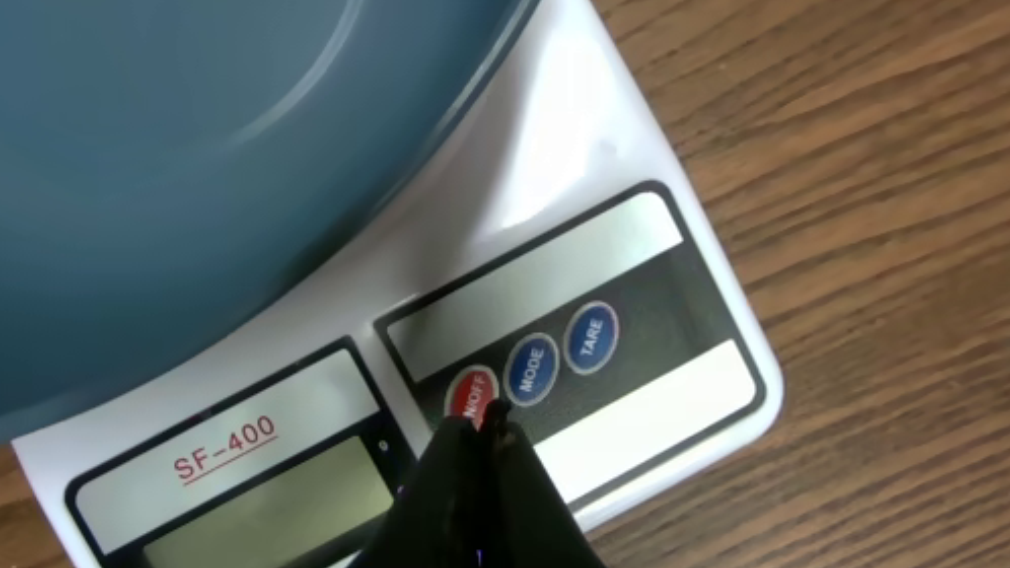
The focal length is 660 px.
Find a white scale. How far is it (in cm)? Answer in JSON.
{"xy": [534, 287], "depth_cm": 13.9}
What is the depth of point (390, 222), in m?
0.14
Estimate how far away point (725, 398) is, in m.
0.14
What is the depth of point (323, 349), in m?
0.14
